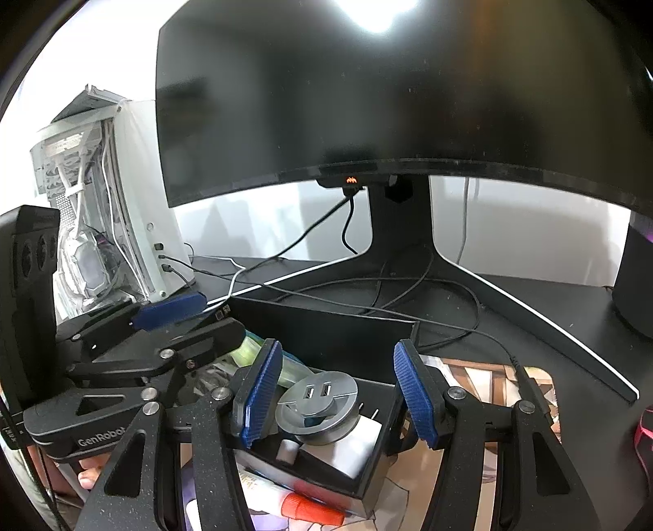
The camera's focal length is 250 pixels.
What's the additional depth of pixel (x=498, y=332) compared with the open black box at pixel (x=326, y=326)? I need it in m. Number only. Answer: 0.040
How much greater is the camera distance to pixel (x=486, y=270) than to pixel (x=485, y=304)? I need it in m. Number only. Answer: 0.185
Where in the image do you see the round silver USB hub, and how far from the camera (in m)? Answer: (x=316, y=404), 0.145m
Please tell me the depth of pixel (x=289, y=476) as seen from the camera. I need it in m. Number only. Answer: 0.086
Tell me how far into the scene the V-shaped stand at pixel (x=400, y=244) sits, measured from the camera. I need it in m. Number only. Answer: 0.351
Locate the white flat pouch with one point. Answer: Not in view.
